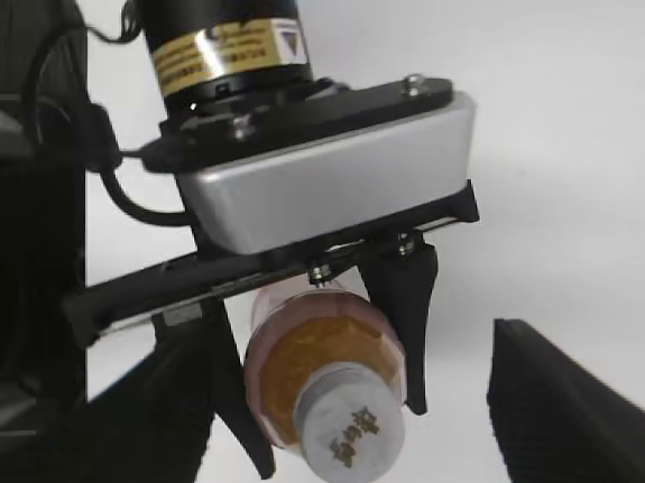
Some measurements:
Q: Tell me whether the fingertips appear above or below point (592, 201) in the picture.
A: below
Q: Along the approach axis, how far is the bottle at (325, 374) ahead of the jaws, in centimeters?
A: 3.4 cm
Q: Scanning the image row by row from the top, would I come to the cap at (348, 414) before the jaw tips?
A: no
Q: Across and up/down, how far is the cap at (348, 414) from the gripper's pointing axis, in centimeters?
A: left 0.2 cm, then down 3.0 cm
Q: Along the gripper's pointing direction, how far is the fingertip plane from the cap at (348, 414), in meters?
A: 0.019 m
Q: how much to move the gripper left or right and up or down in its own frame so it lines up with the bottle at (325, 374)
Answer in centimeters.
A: left 0.9 cm, then down 2.9 cm
